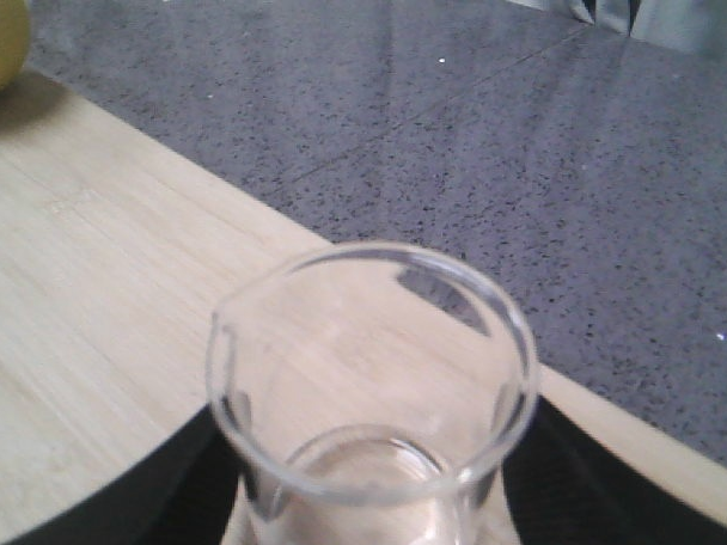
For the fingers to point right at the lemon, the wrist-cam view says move up.
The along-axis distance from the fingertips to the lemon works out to 17 cm.
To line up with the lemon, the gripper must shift left.
